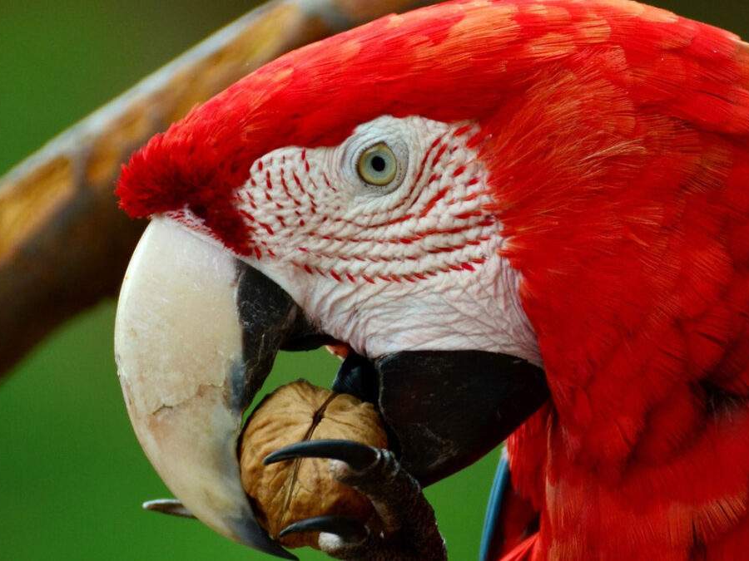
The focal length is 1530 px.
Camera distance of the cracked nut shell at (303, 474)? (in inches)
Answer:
14.6 inches
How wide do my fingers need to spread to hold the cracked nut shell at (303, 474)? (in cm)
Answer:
3.5 centimeters
